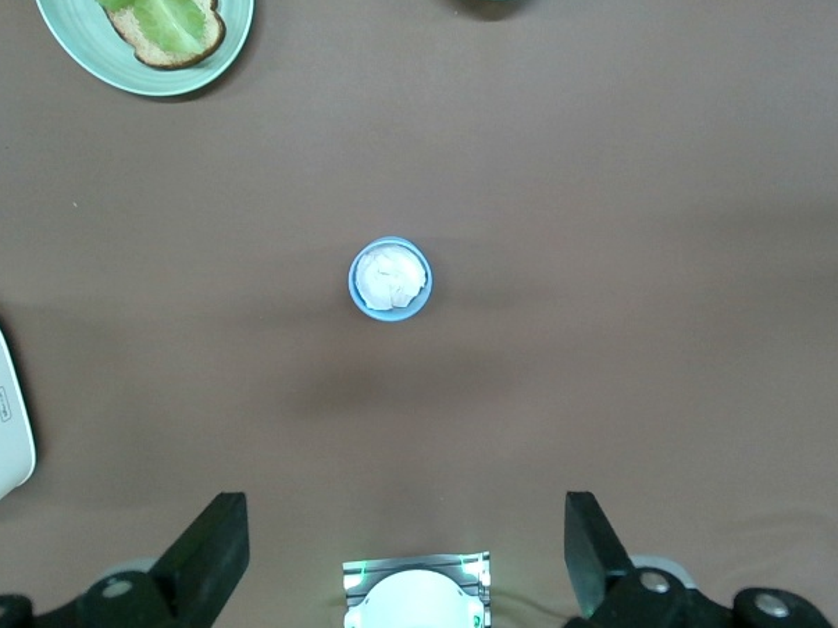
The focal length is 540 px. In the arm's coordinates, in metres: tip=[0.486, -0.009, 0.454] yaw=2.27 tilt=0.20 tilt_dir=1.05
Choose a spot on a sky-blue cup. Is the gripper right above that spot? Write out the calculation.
Sky-blue cup: pixel (396, 314)
Spot straight below the gripper: (403, 256)
Offset right in the picture ≈ -0.009 m
Offset up in the picture ≈ -0.055 m
Picture right, in the arm's axes = (cos(yaw), sin(yaw)) = (cos(2.27), sin(2.27)) = (-0.644, 0.765)
Picture up, in the arm's axes = (-sin(yaw), cos(yaw)) = (-0.765, -0.644)
Move = offset right · picture right + offset up · picture up = -0.009 · (-0.644, 0.765) + (-0.055) · (-0.765, -0.644) = (0.048, 0.029) m
Goal = tip + move = (0.486, -0.009) + (0.048, 0.029) = (0.534, 0.020) m
Length of the move = √(0.048² + 0.029²) = 0.056 m
Lined up (within 0.02 m)? 0.056 ≥ 0.02, so no
